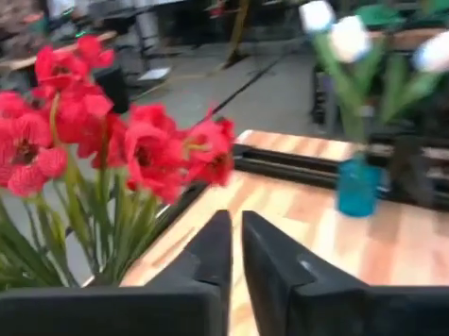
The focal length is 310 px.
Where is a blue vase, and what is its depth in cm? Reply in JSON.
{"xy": [358, 185], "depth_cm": 49.4}
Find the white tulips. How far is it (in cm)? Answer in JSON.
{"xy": [346, 34], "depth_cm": 32.6}
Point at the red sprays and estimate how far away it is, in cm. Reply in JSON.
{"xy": [91, 132], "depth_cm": 16.4}
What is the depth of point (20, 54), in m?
3.07
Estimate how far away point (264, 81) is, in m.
3.84
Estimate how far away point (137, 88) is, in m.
4.27
